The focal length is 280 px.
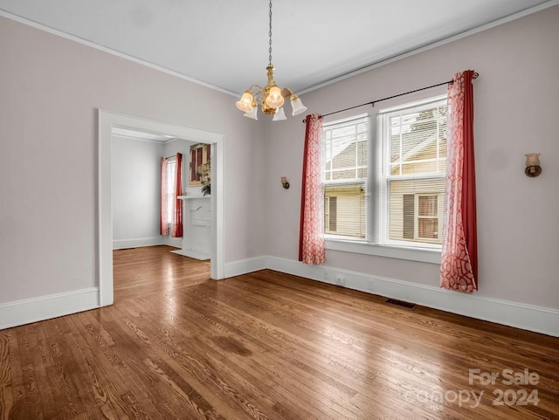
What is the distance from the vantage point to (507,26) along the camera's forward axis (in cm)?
279

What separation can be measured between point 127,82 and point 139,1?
1150 millimetres

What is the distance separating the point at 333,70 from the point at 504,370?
3.74m

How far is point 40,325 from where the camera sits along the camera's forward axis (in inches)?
110

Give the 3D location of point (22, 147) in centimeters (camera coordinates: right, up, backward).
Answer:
(-257, 63, -281)

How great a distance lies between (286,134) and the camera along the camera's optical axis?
480 centimetres

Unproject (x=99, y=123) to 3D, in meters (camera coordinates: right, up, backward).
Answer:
(-2.08, 1.00, -3.25)

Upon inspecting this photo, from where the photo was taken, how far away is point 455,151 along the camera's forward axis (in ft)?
9.77

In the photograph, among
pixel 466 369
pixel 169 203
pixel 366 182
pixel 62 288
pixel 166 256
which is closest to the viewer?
pixel 466 369

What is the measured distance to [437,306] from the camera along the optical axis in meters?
3.20

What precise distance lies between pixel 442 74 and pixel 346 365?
3189 mm

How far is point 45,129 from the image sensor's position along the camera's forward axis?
2.94 metres

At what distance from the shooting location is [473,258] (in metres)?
2.89

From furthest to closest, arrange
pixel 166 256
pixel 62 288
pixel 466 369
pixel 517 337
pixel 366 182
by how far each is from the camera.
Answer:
pixel 166 256 → pixel 366 182 → pixel 62 288 → pixel 517 337 → pixel 466 369

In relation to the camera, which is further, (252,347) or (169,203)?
(169,203)

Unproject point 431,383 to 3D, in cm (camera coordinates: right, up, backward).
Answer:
(101, -115, -187)

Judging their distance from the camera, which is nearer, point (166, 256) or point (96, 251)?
point (96, 251)

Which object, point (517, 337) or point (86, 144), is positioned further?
point (86, 144)

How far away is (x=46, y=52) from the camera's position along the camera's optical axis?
9.66 ft

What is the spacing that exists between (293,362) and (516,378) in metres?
1.54

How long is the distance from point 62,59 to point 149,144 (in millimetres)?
5201

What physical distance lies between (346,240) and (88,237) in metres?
3.25

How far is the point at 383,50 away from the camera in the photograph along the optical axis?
11.2 feet
